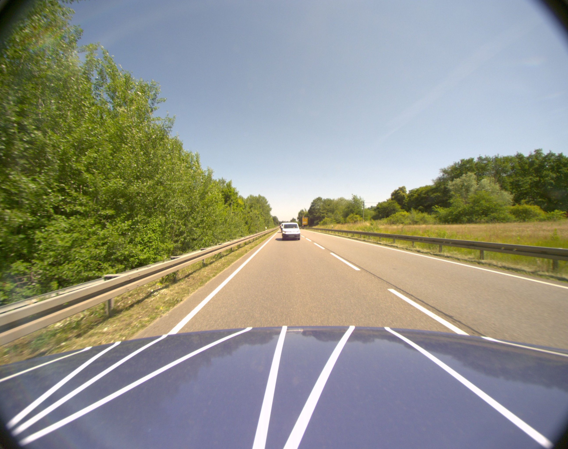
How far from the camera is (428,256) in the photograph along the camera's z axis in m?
9.01

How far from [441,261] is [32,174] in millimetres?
13957

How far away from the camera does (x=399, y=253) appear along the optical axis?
10388mm

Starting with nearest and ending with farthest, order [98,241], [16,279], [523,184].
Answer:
[16,279]
[98,241]
[523,184]

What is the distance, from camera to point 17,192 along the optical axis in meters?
3.82

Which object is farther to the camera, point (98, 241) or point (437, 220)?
point (437, 220)

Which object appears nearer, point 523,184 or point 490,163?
point 523,184

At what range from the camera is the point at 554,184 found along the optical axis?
3796 cm

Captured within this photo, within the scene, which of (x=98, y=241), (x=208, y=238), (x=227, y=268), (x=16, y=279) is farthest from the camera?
(x=208, y=238)

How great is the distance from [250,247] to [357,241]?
9.14m

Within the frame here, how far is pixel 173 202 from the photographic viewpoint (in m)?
8.80

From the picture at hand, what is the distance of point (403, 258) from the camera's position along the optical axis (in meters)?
9.02

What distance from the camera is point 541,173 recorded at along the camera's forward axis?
42.2 m

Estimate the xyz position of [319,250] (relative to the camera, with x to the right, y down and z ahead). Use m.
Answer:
(2.12, 1.45, 12.43)

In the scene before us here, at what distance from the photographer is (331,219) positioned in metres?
57.2

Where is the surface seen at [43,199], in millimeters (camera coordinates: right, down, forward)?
(-4710, -536, 3884)

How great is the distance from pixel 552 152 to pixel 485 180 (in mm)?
15951

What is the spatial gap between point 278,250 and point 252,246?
326cm

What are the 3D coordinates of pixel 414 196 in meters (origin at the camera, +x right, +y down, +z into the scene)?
(44.07, -10.42, 67.99)

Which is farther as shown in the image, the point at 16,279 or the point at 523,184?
the point at 523,184

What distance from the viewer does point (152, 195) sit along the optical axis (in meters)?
6.98

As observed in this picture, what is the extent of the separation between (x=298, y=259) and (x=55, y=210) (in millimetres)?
7811

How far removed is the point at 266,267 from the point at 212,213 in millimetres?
8904
